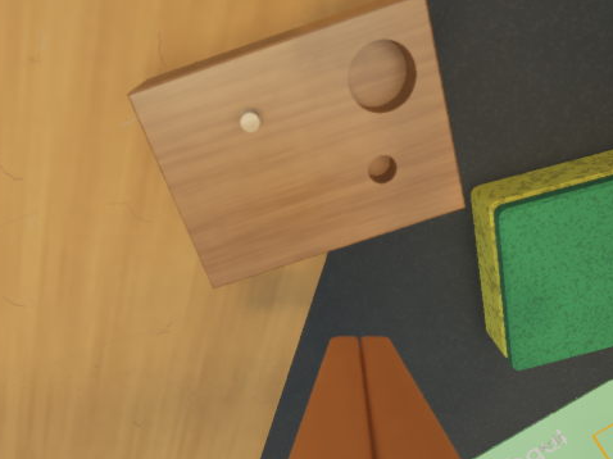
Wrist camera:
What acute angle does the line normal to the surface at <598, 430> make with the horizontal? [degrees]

About 90°.

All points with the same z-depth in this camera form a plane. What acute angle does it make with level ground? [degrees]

About 21°.

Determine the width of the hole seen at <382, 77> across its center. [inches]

About 0.6 in.

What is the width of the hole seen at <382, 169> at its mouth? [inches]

About 0.3 in.

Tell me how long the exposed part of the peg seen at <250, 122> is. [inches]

About 0.3 in.

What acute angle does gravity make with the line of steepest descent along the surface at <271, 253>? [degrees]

About 90°.

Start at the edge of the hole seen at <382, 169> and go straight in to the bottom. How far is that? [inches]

About 0.3 in.

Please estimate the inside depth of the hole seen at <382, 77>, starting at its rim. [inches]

About 0.4 in.

